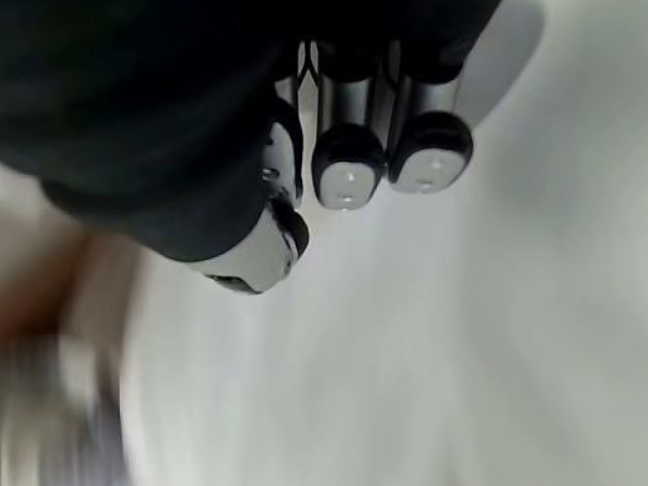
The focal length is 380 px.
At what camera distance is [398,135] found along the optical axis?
86 millimetres

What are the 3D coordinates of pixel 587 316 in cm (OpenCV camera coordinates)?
(10.3, 2.9, 15.2)

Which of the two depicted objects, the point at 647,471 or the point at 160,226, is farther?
the point at 647,471

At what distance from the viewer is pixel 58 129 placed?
4.8 centimetres

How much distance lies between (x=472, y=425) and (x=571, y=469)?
0.120 feet

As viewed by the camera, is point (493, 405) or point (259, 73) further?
point (493, 405)

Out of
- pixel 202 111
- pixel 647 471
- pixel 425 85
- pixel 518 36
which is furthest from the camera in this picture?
pixel 518 36

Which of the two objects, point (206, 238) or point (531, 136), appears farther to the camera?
point (531, 136)

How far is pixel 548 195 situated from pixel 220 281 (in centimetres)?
15.1

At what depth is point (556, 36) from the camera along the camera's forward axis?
0.595 ft

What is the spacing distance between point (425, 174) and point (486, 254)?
0.350 ft

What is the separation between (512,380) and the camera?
0.532ft

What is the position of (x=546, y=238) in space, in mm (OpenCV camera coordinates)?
(95, -2, 167)

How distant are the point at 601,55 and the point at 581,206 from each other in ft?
0.22

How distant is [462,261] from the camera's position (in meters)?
0.18

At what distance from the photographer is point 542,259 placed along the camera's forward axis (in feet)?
0.55

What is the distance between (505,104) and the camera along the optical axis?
188 mm

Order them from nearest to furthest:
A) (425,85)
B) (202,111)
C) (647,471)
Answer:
1. (202,111)
2. (425,85)
3. (647,471)

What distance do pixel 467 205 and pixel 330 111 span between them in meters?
0.12

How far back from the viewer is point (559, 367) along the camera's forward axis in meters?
0.15

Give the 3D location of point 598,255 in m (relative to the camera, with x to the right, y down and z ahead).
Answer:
(0.109, 0.005, 0.155)

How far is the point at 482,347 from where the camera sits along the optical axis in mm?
172
